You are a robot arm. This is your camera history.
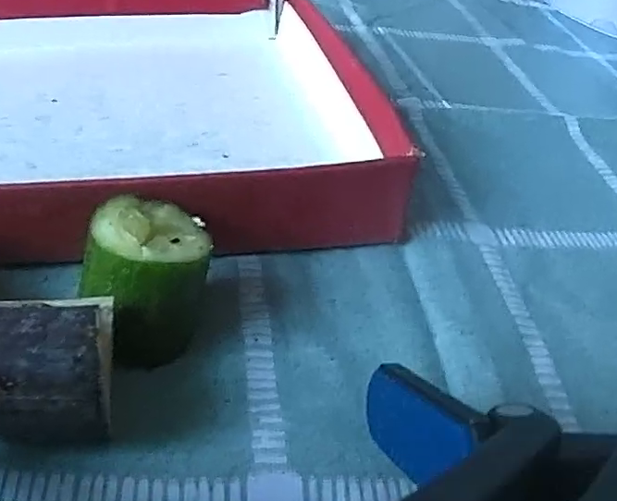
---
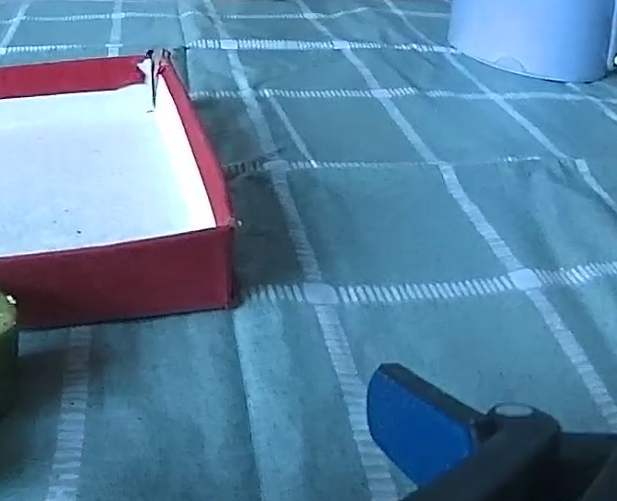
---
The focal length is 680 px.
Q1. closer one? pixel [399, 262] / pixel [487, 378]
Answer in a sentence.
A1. From the camera's viewpoint, the closer of pixel [399, 262] and pixel [487, 378] is pixel [487, 378].

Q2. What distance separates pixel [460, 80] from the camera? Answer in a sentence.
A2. The range from the camera to pixel [460, 80] is 49.7 cm.

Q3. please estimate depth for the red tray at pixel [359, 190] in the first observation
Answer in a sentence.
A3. Measured from the camera, the red tray at pixel [359, 190] in the first observation is 22.0 cm away.

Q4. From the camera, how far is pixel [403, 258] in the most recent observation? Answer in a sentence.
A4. The camera's distance to pixel [403, 258] in the most recent observation comes out to 29.3 cm.

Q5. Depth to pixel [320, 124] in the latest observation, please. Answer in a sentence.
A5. Pixel [320, 124] in the latest observation lies at roughly 40.2 cm from the camera.

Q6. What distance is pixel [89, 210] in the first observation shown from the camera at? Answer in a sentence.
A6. The camera's distance to pixel [89, 210] in the first observation shown comes out to 19.5 cm.

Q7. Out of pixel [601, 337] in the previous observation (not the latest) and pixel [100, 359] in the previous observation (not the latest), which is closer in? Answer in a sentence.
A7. Comparing pixel [601, 337] in the previous observation (not the latest) and pixel [100, 359] in the previous observation (not the latest), the smaller distance from the camera belongs to pixel [100, 359] in the previous observation (not the latest).

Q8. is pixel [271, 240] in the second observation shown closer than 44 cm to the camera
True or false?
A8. true

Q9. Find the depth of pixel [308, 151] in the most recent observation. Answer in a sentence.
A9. Along the camera's viewing axis, pixel [308, 151] in the most recent observation is 37.1 cm out.

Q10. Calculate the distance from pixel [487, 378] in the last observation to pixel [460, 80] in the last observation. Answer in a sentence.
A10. The actual distance between pixel [487, 378] in the last observation and pixel [460, 80] in the last observation is close to 31.6 cm.

